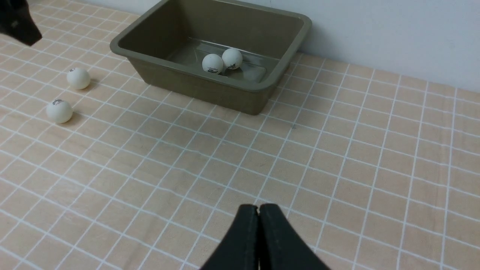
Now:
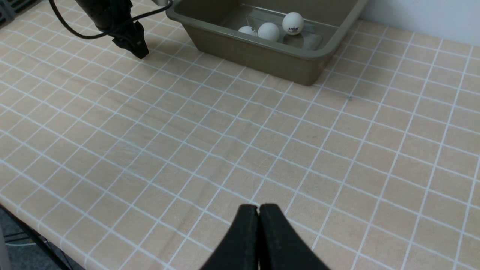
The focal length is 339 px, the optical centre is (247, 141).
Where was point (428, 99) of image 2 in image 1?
[364, 125]
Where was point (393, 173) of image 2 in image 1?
[335, 197]
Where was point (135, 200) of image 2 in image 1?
[78, 241]
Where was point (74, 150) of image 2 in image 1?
[12, 191]
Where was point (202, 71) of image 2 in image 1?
[149, 104]
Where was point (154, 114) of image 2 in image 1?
[99, 149]
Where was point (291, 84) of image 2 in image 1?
[238, 114]
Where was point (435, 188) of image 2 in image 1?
[374, 209]
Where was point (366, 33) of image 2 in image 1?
[306, 64]
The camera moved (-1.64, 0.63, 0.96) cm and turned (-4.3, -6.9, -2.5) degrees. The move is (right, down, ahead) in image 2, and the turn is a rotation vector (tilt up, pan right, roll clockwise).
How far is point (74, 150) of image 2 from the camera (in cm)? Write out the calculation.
Same point in image 1: (12, 191)
Lens distortion: small
Without the rotation = (12, 191) rotated by (4.3, 6.9, 2.5) degrees = (68, 154)
Shift in x = 68 - 74 = -6 px, too small to triangulate
Depth ≈ 53.3 cm
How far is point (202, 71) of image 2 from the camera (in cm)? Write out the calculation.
Same point in image 1: (149, 104)
Lens distortion: small
Without the rotation = (149, 104) rotated by (4.3, 6.9, 2.5) degrees = (193, 76)
Shift in x = 193 - 202 = -9 px, too small to triangulate
Depth ≈ 61.5 cm
